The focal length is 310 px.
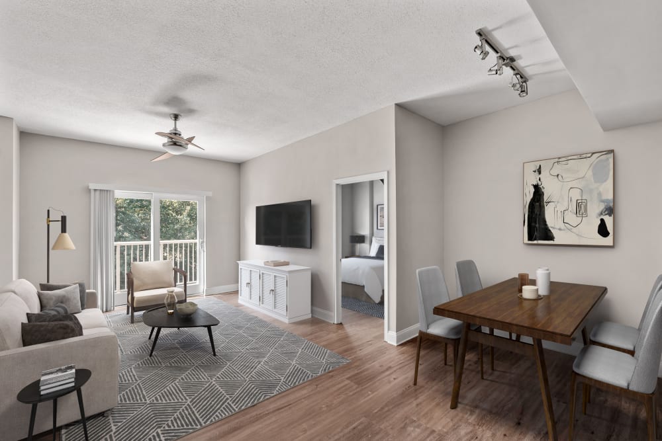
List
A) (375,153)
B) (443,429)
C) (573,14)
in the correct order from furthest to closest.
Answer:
(375,153), (443,429), (573,14)

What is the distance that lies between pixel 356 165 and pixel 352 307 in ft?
7.96

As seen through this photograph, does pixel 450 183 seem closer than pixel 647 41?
No

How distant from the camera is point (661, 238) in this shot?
9.13 feet

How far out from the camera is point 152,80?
118 inches

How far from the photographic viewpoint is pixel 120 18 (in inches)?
82.3

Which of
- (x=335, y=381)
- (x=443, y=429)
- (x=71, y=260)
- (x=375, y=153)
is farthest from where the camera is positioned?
(x=71, y=260)

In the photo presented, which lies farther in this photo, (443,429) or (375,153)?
(375,153)

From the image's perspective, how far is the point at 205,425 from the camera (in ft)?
7.07

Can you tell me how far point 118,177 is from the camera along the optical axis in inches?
209

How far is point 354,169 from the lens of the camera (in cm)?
412

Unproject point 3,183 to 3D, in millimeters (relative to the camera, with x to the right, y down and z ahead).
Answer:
(-4082, -462, 3898)

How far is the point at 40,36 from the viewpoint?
2.28 meters

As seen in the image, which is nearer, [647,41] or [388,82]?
[647,41]

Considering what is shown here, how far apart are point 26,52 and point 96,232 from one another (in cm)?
326

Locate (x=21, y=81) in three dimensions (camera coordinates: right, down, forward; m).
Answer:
(-2.94, -1.32, 2.97)

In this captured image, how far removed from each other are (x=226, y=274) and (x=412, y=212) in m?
4.37

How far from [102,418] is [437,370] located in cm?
272

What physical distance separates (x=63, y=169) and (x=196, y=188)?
1978mm

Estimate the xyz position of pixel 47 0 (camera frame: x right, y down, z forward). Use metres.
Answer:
(-1.74, -1.36, 1.93)

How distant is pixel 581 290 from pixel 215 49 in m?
3.73

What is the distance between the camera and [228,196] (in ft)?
21.6

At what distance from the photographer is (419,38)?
7.68ft
